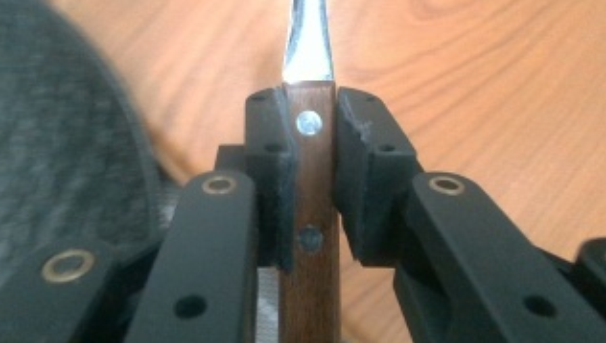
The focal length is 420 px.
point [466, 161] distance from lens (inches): 7
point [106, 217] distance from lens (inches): 5
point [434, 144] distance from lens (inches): 7
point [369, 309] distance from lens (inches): 6
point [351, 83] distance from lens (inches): 7
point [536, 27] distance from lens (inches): 8
